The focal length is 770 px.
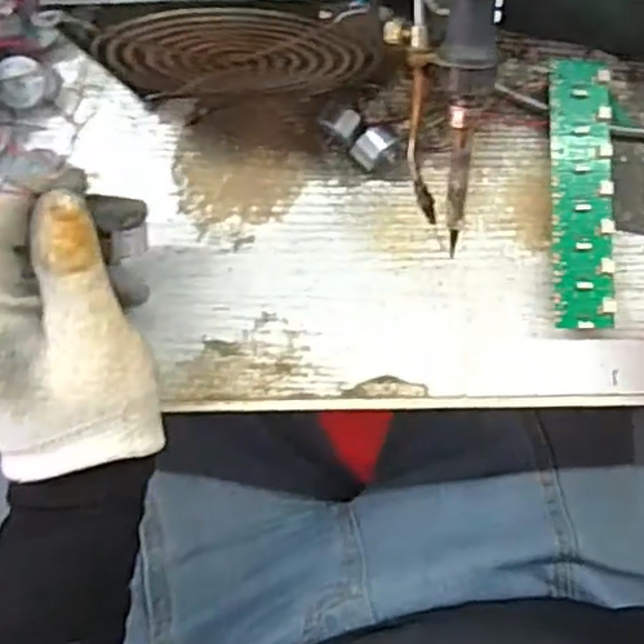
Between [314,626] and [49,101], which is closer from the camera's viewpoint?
[49,101]

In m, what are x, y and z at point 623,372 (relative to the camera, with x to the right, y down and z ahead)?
(0.156, 0.026, 0.378)

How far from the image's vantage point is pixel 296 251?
0.395m

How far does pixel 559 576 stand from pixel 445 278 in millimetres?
213

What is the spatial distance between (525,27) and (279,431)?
1.032 feet

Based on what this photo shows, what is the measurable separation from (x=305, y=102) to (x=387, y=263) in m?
0.093

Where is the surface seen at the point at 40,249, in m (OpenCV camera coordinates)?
(-0.102, -0.030, 0.325)

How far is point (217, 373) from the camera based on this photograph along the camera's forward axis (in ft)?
1.304

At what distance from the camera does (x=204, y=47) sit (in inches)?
12.71

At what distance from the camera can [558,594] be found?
0.481m

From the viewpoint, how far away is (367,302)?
1.277ft

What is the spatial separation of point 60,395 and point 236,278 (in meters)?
0.104

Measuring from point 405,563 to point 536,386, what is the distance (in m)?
0.151

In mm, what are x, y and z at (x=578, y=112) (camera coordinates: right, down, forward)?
(131, -106, 366)

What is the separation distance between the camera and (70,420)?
12.96 inches

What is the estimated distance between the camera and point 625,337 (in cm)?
37.8

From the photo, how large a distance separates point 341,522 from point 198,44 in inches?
12.61

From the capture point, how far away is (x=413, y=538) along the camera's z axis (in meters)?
0.489

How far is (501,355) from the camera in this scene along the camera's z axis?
1.264ft
